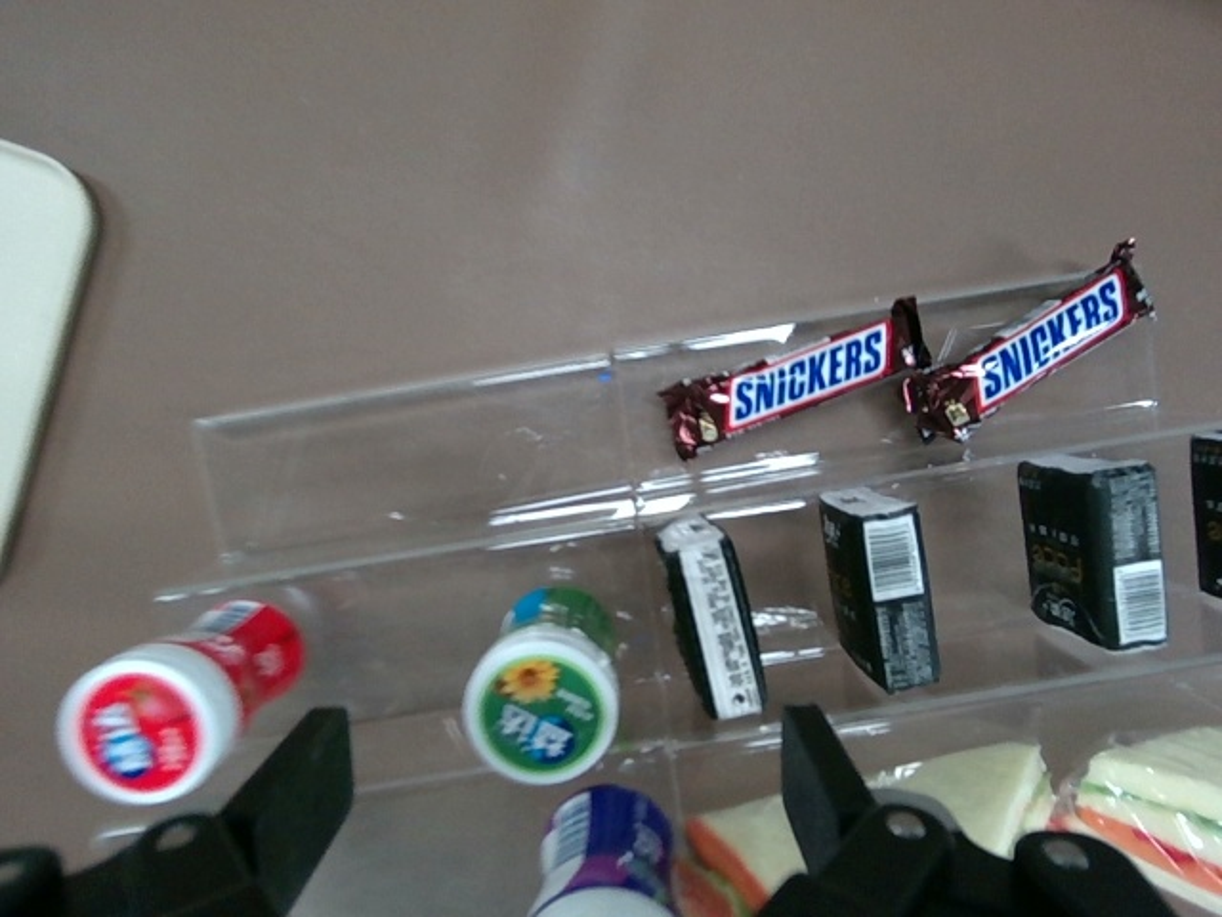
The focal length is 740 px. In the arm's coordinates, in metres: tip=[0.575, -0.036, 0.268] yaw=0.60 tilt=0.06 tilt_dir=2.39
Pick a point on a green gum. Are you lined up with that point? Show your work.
Green gum: at (545, 700)
Going straight down, the gripper lands at: (612, 520)
Error right in the image ≈ -0.020 m
Error up in the image ≈ -0.040 m
Image right, in the arm's axes = (cos(yaw), sin(yaw)) = (cos(0.60), sin(0.60)) = (0.825, 0.565)
Image up, in the arm's axes = (-sin(yaw), cos(yaw)) = (-0.565, 0.825)
Move = error right × image right + error up × image up = -0.020 × (0.825, 0.565) + (-0.040) × (-0.565, 0.825) = (0.006, -0.044) m
New position = tip + move = (0.575, -0.036) + (0.006, -0.044) = (0.581, -0.080) m
Distance to move = √(0.006² + (-0.044)²) = 0.044 m
Lined up (within 0.02 m)? 0.044 ≥ 0.02, so no
